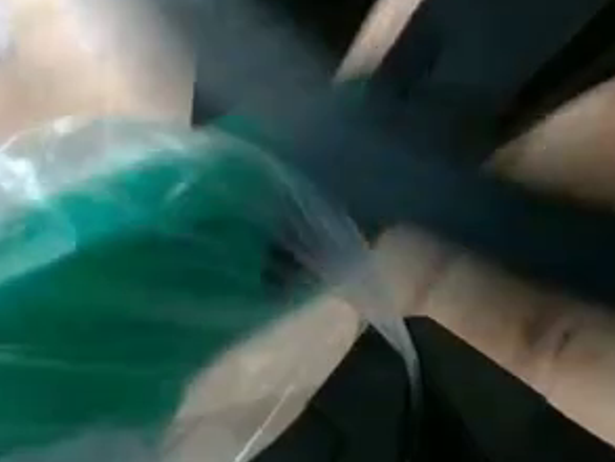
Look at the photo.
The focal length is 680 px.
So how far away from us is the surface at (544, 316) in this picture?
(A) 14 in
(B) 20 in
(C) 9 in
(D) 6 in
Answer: C
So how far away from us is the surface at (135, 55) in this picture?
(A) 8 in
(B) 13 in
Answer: B
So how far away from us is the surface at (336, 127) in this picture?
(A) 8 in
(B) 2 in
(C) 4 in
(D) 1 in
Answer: C
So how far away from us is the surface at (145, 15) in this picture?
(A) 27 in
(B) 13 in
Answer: B
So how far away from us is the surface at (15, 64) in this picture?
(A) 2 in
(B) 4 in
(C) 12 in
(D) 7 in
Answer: C
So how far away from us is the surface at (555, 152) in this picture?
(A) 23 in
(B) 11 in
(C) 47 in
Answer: B
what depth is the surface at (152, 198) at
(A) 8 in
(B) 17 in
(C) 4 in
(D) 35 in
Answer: C
